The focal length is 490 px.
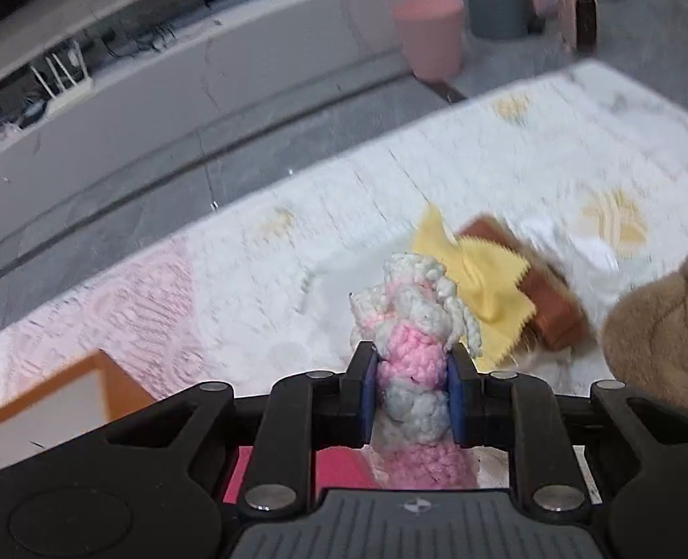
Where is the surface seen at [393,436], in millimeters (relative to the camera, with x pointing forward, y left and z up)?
(124, -12, -41)

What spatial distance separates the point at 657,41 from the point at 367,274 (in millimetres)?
1610

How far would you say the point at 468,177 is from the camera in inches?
19.22

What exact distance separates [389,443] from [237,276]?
0.380 meters

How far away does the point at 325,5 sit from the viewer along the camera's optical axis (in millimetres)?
1412

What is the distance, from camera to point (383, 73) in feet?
4.904

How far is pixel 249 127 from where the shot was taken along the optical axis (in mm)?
1476

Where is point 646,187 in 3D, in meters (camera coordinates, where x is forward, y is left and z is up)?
(0.413, -0.296, 0.088)

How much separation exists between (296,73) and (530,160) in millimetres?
1254

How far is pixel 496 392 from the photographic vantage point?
0.102 meters

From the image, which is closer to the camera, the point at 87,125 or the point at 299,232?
the point at 299,232

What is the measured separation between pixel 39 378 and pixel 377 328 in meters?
0.487

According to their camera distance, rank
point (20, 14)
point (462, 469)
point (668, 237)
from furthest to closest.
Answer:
point (20, 14)
point (668, 237)
point (462, 469)

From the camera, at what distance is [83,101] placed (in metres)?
1.337

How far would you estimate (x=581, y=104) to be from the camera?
1.722 feet

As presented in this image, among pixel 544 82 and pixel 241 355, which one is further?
pixel 544 82

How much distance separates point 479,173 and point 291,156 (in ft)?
2.951

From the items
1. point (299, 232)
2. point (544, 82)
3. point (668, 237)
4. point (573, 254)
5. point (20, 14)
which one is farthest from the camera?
point (20, 14)

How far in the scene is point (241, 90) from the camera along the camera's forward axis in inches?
59.72

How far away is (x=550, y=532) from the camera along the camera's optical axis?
55mm

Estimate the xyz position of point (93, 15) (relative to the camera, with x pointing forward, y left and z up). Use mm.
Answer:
(1362, 901, 867)

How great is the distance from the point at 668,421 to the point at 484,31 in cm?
172.0
